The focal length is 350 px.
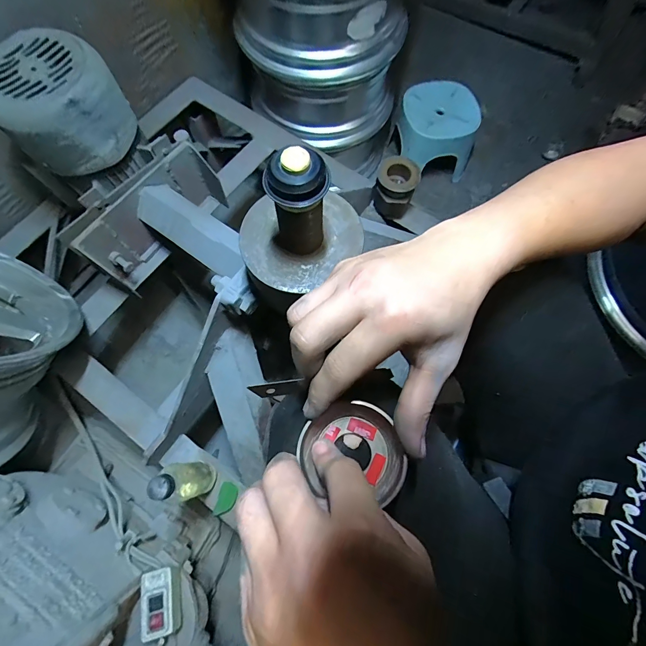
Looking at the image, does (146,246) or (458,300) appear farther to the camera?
(146,246)

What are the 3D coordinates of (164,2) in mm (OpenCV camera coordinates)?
(-352, -713, 774)

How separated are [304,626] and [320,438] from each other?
105 mm

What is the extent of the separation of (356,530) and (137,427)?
25.08 inches

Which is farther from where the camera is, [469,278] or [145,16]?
[145,16]

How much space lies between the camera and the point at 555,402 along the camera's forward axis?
325mm

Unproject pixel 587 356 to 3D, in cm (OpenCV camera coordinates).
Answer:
(22.6, 2.9, 29.8)

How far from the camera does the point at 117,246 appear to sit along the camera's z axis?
0.681 meters

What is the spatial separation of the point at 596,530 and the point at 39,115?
0.785 meters

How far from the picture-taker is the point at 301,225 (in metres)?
0.381

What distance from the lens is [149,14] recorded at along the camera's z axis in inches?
30.35

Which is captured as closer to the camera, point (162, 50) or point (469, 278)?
point (469, 278)

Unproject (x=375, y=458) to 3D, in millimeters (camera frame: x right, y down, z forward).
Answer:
(34, 87, 224)

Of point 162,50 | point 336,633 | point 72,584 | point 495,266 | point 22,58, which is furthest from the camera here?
point 162,50

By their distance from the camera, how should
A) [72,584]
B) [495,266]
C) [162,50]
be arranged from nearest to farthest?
[495,266]
[72,584]
[162,50]

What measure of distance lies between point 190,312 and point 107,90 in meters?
0.583

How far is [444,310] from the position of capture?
18.7 cm

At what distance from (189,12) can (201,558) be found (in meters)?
1.228

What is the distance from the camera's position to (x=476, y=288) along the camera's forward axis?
20.6cm

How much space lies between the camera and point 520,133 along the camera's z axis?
115.1 cm

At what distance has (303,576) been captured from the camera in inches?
5.31

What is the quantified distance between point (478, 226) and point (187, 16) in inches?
38.10

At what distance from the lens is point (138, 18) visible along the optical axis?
76.1 centimetres
